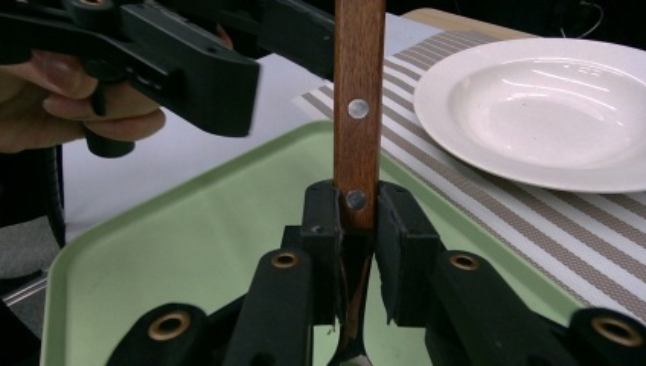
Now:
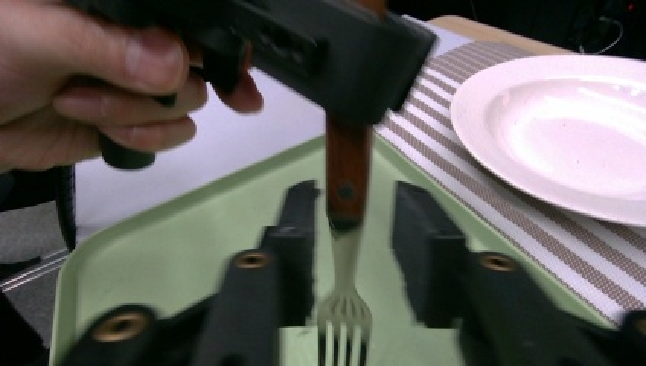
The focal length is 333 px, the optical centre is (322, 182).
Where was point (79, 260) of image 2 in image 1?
[70, 257]
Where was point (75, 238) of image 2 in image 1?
[64, 235]
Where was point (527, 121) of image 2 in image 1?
[490, 103]
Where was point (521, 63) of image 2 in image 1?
[483, 49]
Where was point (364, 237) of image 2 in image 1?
hidden
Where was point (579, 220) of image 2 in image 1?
[534, 192]
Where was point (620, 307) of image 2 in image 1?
[565, 266]
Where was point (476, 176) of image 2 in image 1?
[438, 156]
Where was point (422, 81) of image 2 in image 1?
[390, 71]
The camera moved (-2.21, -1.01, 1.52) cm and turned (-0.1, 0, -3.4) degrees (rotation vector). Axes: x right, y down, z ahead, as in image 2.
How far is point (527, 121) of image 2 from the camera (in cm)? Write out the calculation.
Same point in image 1: (490, 103)
Lens distortion: small
With the camera's turn undone = (490, 103) rotated by (0.1, 0, 3.4) degrees = (494, 112)
Parallax in x = 494 - 527 = -33 px
Pixels from centre = 494 - 322 = 172 px
Depth = (focal length * move right - pixels from centre * move ahead) / parallax = (333 * (-2.21) - 172 * 1.52) / (-33) = (-735.93 - 261.44) / (-33) = -997.37 / (-33) = 30.2 cm
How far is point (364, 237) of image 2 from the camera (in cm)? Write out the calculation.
Same point in image 1: hidden, so can't triangulate
Depth ≈ 23.5 cm
